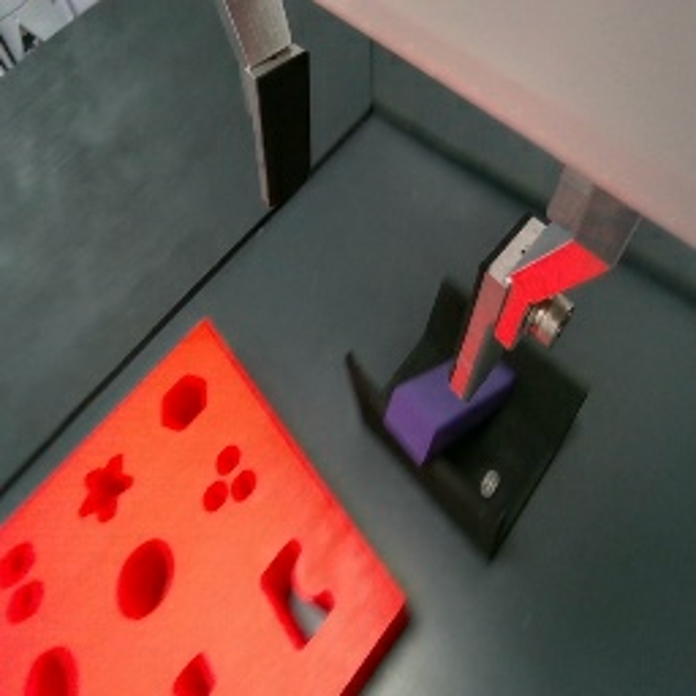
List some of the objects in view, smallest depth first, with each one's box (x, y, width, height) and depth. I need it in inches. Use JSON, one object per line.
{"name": "purple block", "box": [383, 362, 131, 103], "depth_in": 9.7}
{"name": "red shape sorting board", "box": [0, 324, 405, 372], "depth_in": 10.8}
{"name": "black plastic holder", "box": [345, 280, 242, 277], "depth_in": 11.5}

